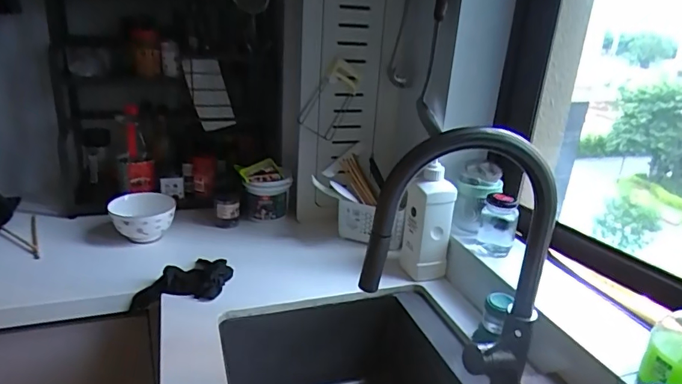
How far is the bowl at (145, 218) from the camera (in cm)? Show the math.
Edges: (106, 209), (175, 209)
Physical span: about 16.1 cm
Span in the image = 175 - 106 = 69 px
Focal length: about 470 px
Distance = focal length * physical span / span in the image = 470 * 16.1 / 69 = 109.7 cm
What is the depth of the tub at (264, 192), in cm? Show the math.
Edges: (266, 158), (266, 220)
Physical span: about 16.0 cm
Span in the image = 220 - 158 = 62 px
Distance = focal length * physical span / span in the image = 470 * 16.0 / 62 = 121.3 cm
